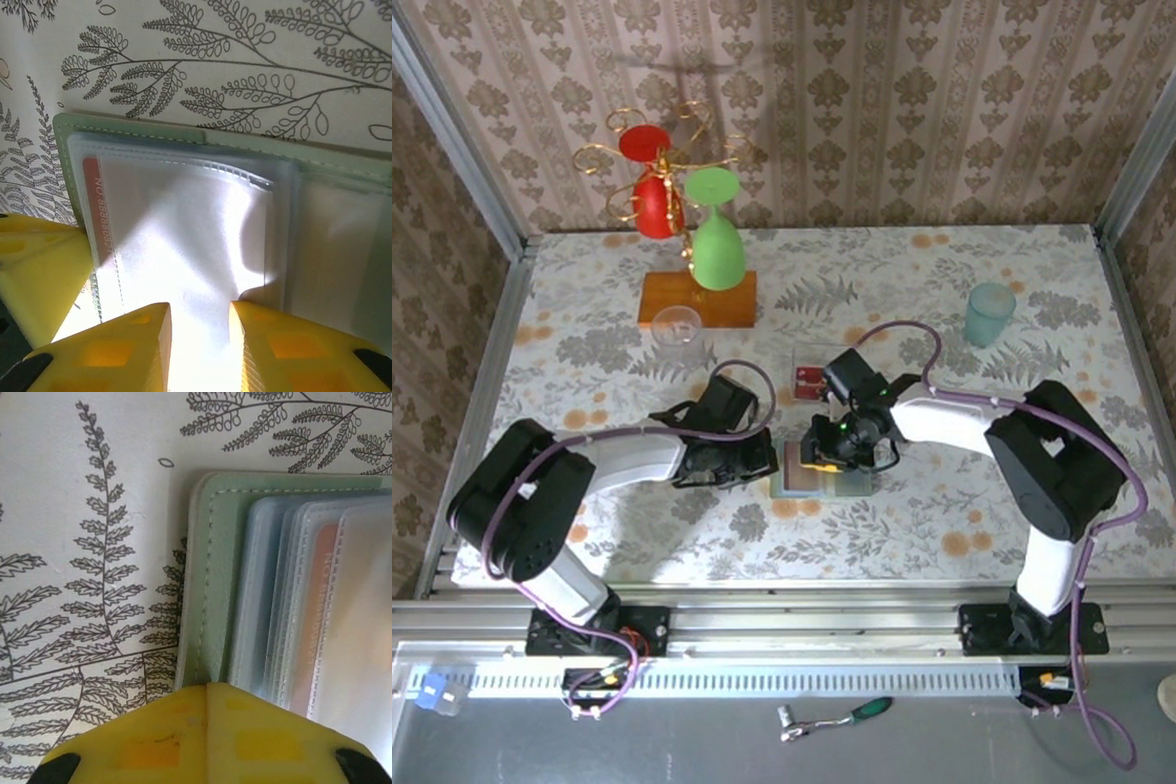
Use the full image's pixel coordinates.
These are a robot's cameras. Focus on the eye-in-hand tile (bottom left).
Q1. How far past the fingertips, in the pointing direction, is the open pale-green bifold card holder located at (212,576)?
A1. 6 millimetres

